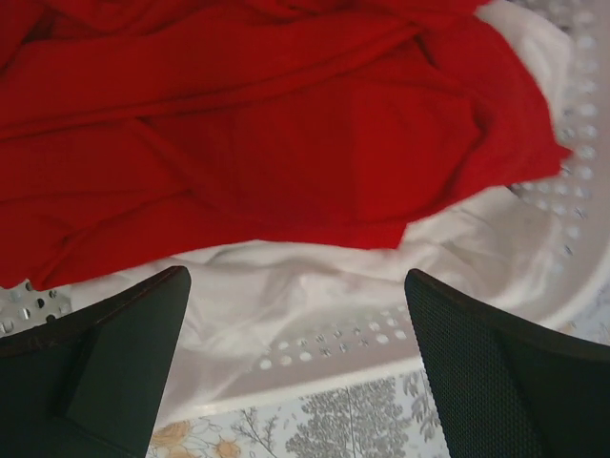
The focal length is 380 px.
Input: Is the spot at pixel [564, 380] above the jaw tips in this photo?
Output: No
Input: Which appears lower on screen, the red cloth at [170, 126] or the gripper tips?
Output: The gripper tips
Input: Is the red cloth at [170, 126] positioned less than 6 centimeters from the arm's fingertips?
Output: No
